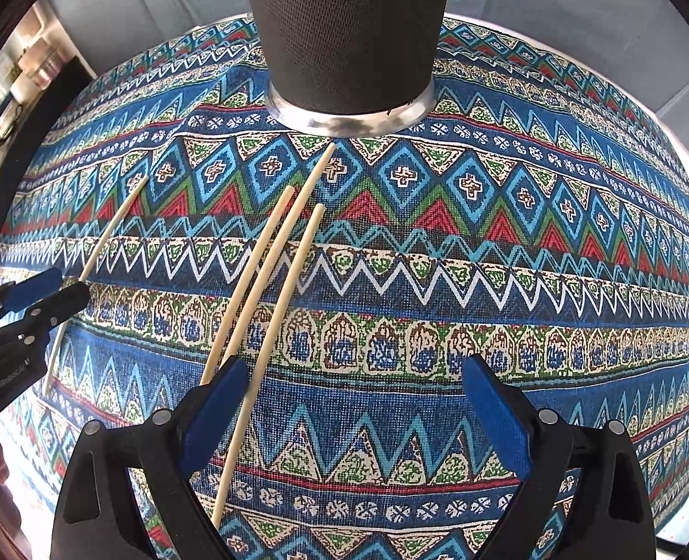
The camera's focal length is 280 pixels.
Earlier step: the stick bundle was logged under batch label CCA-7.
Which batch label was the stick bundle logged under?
CCA-7
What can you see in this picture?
Several thin, pale sticks lie on a blue patterned cloth, with a dark cylindrical object with a silver base behind them and black gripper fingers with blue pads in view.
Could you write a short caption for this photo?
A robot gripper reaches over thin sticks on a boldly patterned cloth.
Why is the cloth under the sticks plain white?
It isn't plain white; it's mostly blue with zigzags, diamonds and other colourful patterns.
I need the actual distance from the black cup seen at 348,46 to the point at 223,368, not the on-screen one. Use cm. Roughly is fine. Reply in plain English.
About 15 cm apart.
